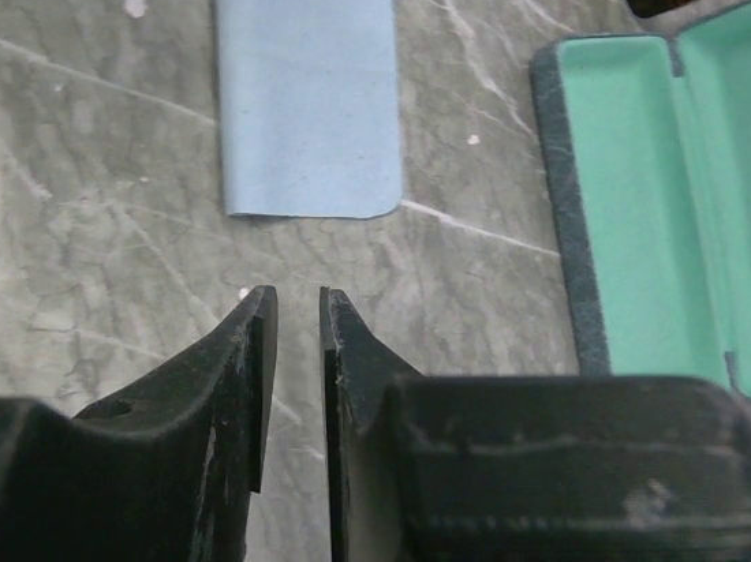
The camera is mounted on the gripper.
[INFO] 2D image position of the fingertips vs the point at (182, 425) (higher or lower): higher
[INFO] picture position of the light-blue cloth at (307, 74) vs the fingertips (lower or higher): higher
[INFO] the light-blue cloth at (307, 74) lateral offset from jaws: right: 1 millimetre
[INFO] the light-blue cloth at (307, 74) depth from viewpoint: 205 millimetres
